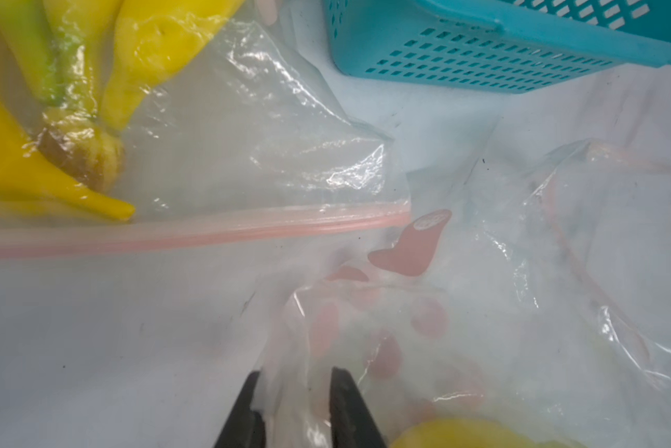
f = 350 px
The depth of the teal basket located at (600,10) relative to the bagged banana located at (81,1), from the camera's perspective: farther.
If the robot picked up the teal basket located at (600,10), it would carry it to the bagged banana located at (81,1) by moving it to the left in the frame.
